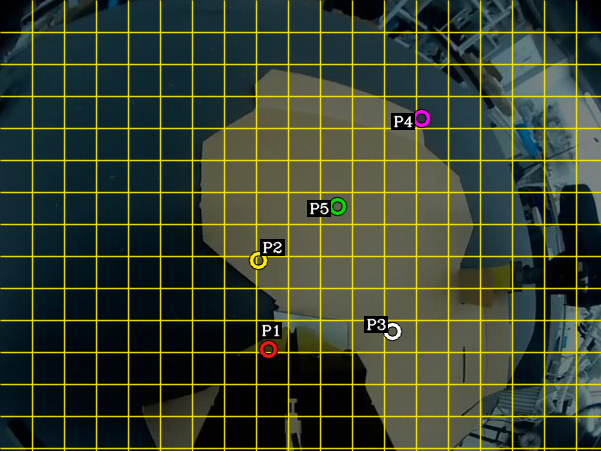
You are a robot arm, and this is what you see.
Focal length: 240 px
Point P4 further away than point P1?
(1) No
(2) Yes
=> 2
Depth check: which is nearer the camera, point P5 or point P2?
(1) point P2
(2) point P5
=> 1
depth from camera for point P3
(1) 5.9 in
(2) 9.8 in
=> 1
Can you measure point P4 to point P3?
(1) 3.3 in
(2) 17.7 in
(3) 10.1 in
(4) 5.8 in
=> 3
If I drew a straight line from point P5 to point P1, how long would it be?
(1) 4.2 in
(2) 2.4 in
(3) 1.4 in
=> 1
